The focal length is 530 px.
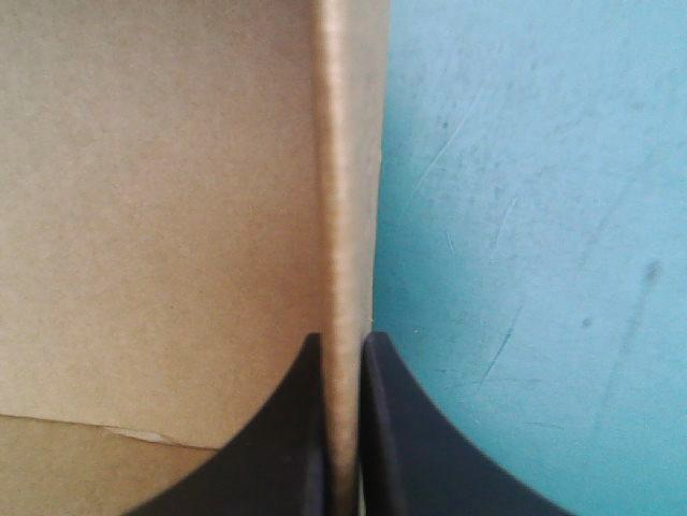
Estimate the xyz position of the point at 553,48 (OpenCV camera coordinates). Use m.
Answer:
(0.098, -0.085, 0.249)

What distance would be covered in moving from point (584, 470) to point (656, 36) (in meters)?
0.210

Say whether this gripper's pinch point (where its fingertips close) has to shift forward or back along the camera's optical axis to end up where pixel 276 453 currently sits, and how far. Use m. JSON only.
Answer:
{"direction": "back", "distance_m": 0.049}

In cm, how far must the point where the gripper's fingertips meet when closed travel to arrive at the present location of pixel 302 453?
4.9

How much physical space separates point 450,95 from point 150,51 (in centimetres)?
14.4

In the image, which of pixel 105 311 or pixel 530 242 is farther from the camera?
pixel 530 242

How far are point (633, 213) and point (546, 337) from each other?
7.2 centimetres

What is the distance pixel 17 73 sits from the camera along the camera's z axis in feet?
0.579

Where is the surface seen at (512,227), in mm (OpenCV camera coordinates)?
(84, -3, 260)

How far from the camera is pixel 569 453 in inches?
10.48

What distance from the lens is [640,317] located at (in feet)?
0.845

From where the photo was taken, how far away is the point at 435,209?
0.865ft

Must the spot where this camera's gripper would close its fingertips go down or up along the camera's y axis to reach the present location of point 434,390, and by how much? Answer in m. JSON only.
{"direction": "down", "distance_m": 0.048}

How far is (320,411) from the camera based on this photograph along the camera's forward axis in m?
0.086

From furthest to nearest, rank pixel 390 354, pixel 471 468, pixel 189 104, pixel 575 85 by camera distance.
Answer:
pixel 575 85
pixel 189 104
pixel 390 354
pixel 471 468

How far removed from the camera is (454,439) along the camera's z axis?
0.079 metres

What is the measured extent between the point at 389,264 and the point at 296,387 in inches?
7.05

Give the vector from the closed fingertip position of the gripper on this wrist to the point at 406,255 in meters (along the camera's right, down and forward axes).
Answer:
(0.031, -0.021, 0.145)

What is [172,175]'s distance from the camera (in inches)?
6.95

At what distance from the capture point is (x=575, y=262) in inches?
10.17

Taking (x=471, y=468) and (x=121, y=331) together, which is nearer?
(x=471, y=468)

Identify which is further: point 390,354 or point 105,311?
point 105,311

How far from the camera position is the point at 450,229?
264 millimetres

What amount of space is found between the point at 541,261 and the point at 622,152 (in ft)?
0.205

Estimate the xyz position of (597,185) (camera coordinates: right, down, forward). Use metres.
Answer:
(0.121, -0.022, 0.254)

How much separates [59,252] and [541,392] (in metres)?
0.226

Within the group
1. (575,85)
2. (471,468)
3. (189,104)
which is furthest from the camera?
(575,85)
